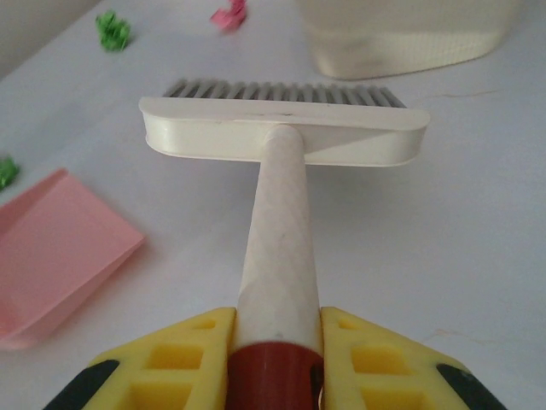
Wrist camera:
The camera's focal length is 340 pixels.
Find the distance between the pink scrap at pixel x=229, y=15 and the camera. Report lengths in meters. Digits only.
0.452

Is the dustpan at pixel x=51, y=256 further back in the scene than the green scrap at pixel x=113, y=30? Write 1 for yes and 0 for no.
0

the depth at the translucent cream bin at pixel x=409, y=34 (meters)? Digits only.
0.291

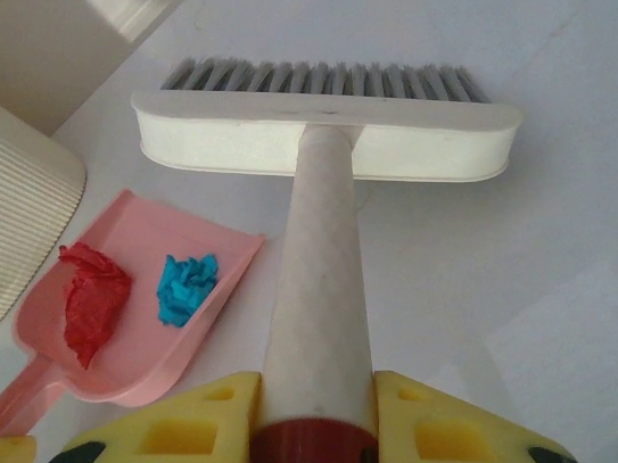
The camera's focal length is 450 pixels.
Find the distance between the brush at pixel x=328, y=134 and the camera. Report lengths in meters. Digits only.
0.157

Is pixel x=139, y=220 further back in the scene than pixel x=124, y=52? Write 1 for yes and 0 for no.
0

the depth at pixel x=367, y=5 (meters)? Digits only.
0.320

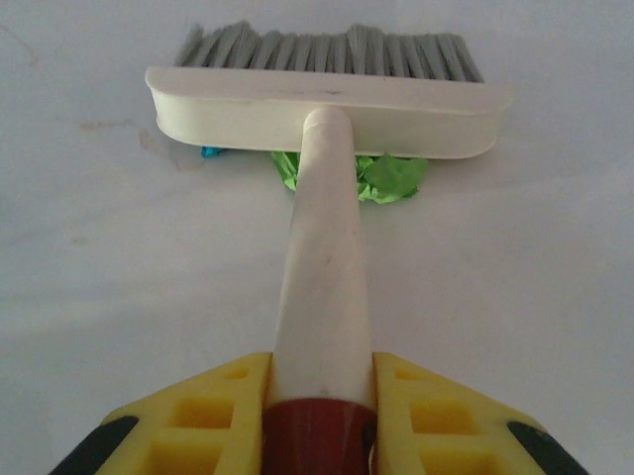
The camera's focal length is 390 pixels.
Find the distance between the cream brush handle at pixel x=322, y=297 and the camera. Report lengths in meters. Digits only.
0.093

Is the green scrap at pixel x=391, y=178 further back in the scene than the grey bristles at pixel x=327, y=45? Write 1 for yes and 0 for no.
0

the depth at pixel x=389, y=302 (meters)? Digits only.
0.147

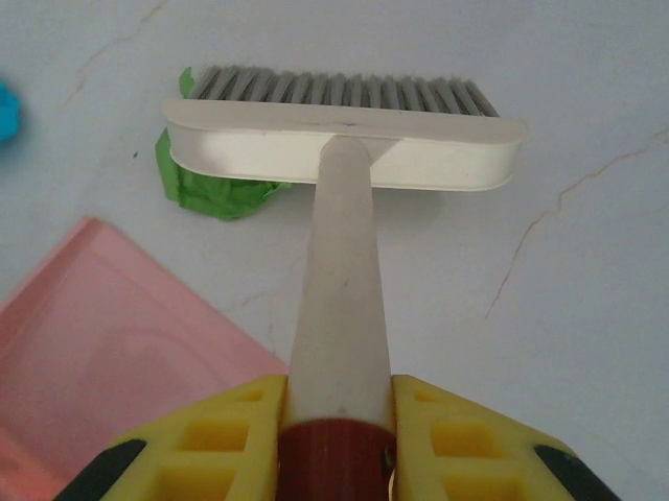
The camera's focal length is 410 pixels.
Find the distance between pixel x=591, y=212 and the camera. Report lengths in meters. Digits only.
0.244

Is the green paper scrap at pixel x=214, y=188 further back in the scene than the small brush at pixel x=344, y=146? Write 1 for yes and 0 for no.
1

the depth at pixel x=339, y=184 (meters)? Digits only.
0.135

